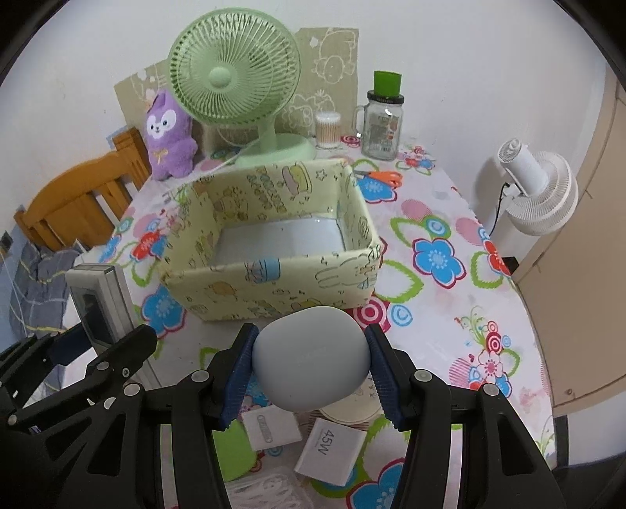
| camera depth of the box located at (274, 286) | 20.3 cm |
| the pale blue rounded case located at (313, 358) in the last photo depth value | 10.0 cm |
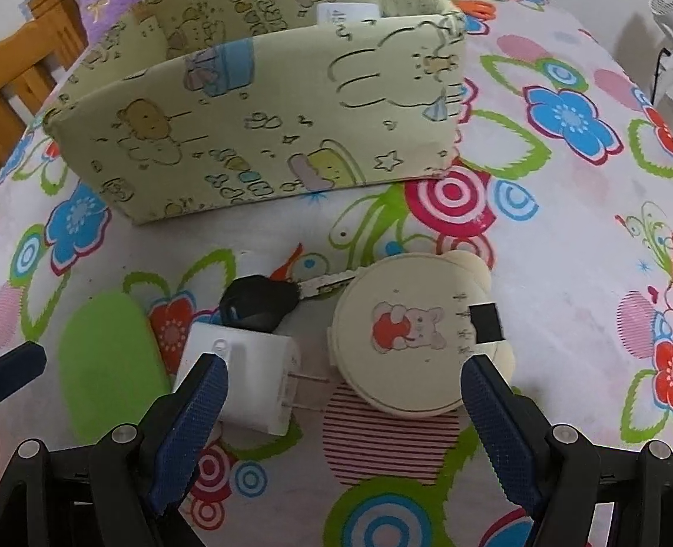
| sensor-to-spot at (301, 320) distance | 16.8 cm |
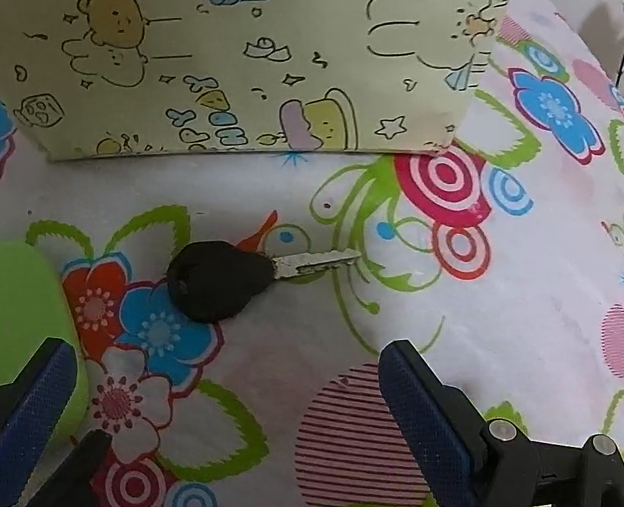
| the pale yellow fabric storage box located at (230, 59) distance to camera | 12.4 cm |
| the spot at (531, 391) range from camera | 14.7 cm |
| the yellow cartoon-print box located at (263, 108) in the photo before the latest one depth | 13.5 cm |
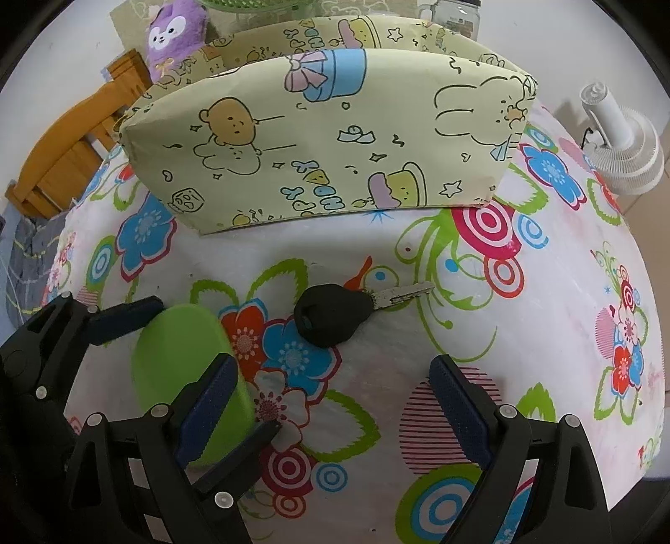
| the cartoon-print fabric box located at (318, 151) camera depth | 10.0 cm |
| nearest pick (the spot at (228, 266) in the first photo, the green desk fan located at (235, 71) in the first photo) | the spot at (228, 266) in the first photo |
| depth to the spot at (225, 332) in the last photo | 12.9 cm |
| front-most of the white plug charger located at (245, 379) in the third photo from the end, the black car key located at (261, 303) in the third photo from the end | the white plug charger |
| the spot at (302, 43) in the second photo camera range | 11.0 cm |
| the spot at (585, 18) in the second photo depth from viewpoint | 43.2 cm |
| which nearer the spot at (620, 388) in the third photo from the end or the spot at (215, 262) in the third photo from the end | the spot at (620, 388) in the third photo from the end |
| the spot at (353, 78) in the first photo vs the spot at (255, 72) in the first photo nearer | the spot at (255, 72) in the first photo |
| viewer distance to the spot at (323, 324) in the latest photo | 12.5 cm |
